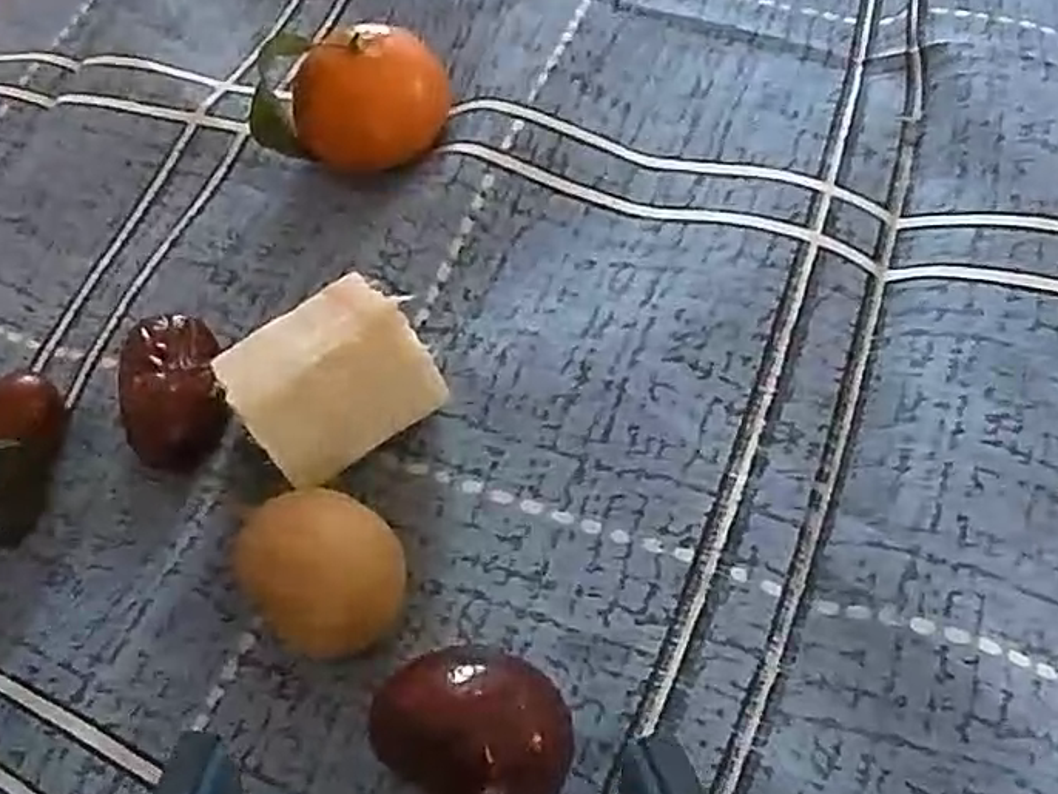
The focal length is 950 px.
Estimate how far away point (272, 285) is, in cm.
19.8
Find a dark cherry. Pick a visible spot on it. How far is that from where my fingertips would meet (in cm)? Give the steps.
Where the fingertips would meet: at (429, 772), depth ≈ 12.9 cm
Dark cherry: at (472, 728), depth ≈ 13.0 cm
Ahead = object depth − fingertip depth = 13.0 − 12.9 = 0.1 cm
Right of the fingertips ≈ 0.6 cm
Down from the fingertips ≈ -0.6 cm
Straight-line distance = √(ahead² + right² + down²) = √(0.1² + 0.6² + (-0.6)²) = 0.9 cm
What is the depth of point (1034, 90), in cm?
17.4
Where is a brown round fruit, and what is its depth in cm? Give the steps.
Location: (318, 560)
Edges: (278, 497), (372, 645)
Span in pixels = √((372 − 278)² + (645 − 497)²) = 175 px
Physical span ≈ 2.8 cm
Distance = focal length × physical span / span in pixels = 950 × 2.8 / 175 = 15.2 cm
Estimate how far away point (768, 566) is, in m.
0.148
